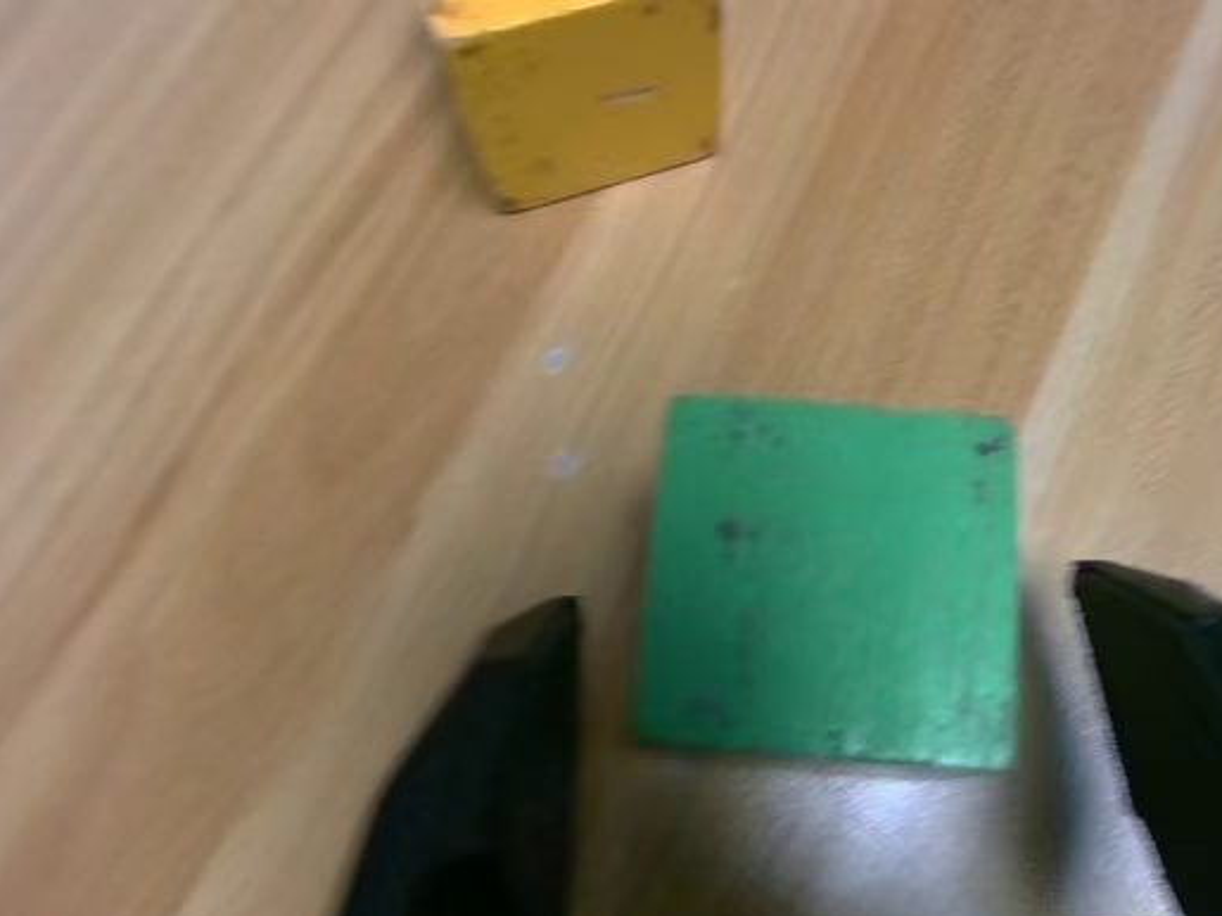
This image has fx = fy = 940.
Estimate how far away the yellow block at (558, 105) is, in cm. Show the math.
True span ≈ 4.1 cm
Endpoints: (459, 105), (717, 105)
Span in the image = 717 - 459 = 258 px
Distance = focal length * true span / span in the image = 940 * 4.1 / 258 = 14.9 cm
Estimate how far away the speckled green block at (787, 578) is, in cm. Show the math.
True span ≈ 4.0 cm
Endpoints: (651, 569), (1016, 595)
Span in the image = sqrt((1016 - 651)^2 + (595 - 569)^2) = 366 px
Distance = focal length * true span / span in the image = 940 * 4.0 / 366 = 10.3 cm
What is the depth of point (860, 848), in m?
0.135
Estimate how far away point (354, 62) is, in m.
0.168
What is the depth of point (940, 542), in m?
0.103
